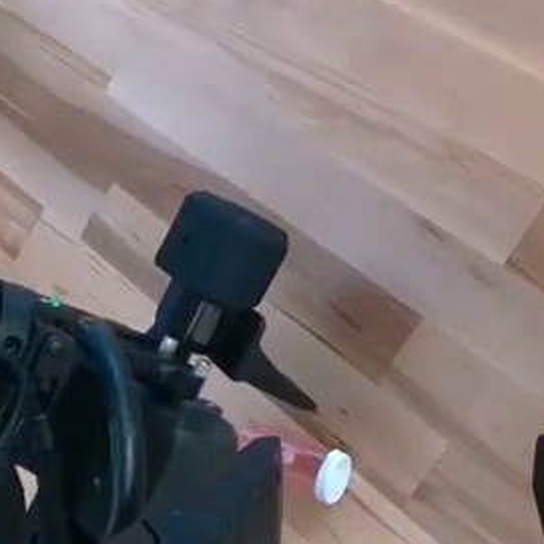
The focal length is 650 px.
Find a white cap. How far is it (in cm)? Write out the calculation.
Location: (338, 462)
Endpoints: (323, 502), (343, 452)
Size in the image = sqrt((343 - 323)^2 + (502 - 452)^2) = 54 px
Real size: about 2.8 cm
Distance from the camera = focal length * real size / size in the image = 650 * 2.8 / 54 = 33.7 cm
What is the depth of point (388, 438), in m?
0.343
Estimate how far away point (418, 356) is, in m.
0.342
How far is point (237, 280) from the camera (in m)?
0.262
